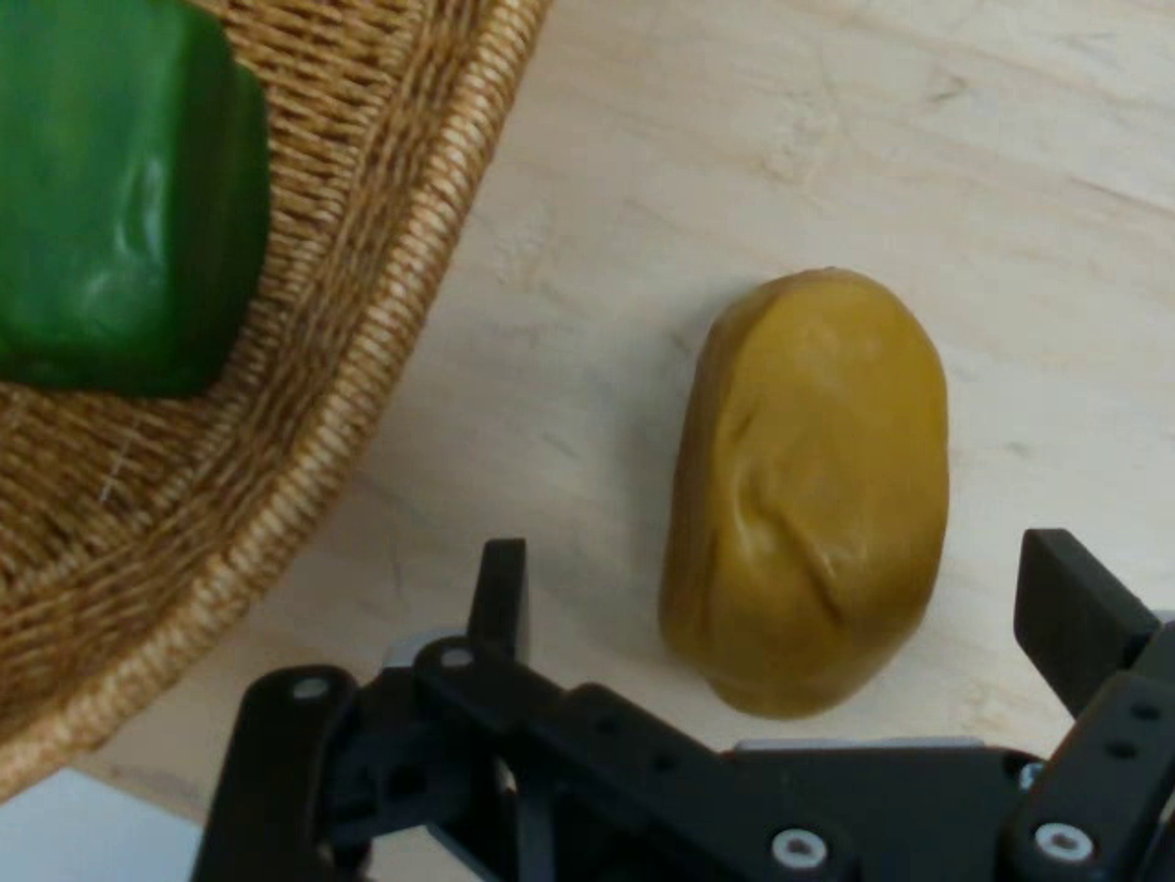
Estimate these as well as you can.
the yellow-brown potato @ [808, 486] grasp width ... 5.8 centimeters
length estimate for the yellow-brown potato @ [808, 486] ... 9.8 centimeters
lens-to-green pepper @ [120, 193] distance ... 21.4 centimeters
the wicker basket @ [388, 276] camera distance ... 20.3 centimeters
